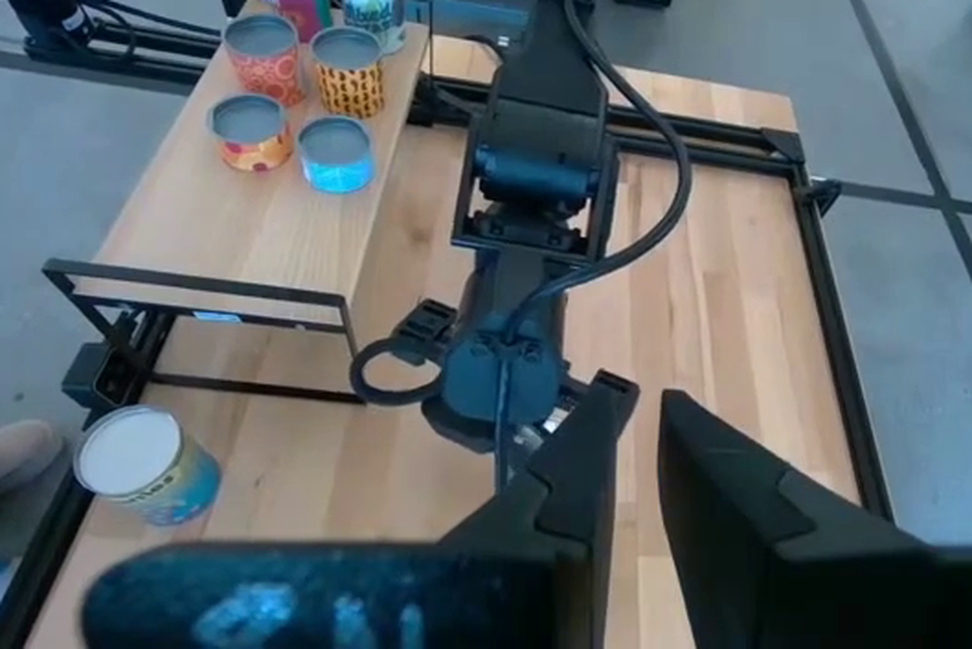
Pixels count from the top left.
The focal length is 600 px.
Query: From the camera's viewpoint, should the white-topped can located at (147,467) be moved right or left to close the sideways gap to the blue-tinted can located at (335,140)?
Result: right
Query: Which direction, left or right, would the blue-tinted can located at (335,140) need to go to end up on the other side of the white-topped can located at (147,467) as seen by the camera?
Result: left
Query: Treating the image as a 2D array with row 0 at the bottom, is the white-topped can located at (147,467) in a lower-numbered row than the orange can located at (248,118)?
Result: yes
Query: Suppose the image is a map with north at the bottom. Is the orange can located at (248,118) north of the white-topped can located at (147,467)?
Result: no
